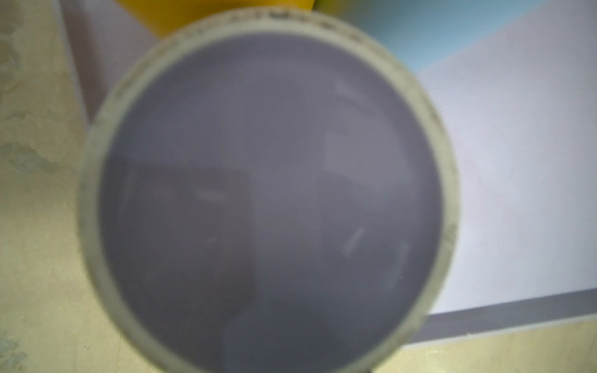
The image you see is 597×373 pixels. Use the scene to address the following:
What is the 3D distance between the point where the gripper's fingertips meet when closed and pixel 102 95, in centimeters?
13.8

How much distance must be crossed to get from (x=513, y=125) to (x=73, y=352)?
31.5 centimetres

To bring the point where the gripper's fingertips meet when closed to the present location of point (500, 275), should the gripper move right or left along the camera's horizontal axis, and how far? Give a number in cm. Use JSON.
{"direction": "right", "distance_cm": 14.6}

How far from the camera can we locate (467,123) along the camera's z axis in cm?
12.4

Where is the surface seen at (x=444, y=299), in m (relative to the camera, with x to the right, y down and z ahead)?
(0.108, 0.077, 0.143)

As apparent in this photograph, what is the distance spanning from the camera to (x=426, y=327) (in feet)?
0.458

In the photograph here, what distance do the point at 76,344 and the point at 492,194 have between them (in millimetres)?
288

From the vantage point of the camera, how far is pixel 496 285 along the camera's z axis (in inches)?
5.62

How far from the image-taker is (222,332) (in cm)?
4.4

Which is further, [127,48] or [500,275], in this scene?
[500,275]

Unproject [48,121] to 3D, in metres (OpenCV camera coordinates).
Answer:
(-0.136, -0.032, 0.119)

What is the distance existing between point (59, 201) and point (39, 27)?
0.298 ft

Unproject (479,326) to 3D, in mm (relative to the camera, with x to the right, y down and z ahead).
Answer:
(127, 90, 137)

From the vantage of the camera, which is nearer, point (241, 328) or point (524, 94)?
point (241, 328)

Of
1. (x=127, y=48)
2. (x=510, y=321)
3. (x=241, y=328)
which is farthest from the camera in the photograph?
(x=510, y=321)

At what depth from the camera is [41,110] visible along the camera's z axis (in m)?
0.118

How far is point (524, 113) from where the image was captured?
0.125 m

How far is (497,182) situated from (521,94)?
50 mm

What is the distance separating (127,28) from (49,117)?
66 millimetres

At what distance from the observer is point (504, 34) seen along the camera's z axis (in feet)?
0.385

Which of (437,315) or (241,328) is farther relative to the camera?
(437,315)

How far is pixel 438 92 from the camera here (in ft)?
0.397

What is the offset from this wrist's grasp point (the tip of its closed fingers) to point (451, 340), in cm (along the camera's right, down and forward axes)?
(10.8, 4.6, 4.1)

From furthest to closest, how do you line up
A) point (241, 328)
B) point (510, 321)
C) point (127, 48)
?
point (510, 321) > point (127, 48) > point (241, 328)

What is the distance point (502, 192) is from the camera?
0.132m

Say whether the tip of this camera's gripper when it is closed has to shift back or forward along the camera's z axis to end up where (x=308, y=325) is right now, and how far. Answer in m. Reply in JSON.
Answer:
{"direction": "back", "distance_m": 0.050}

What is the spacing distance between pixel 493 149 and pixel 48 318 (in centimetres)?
30.2
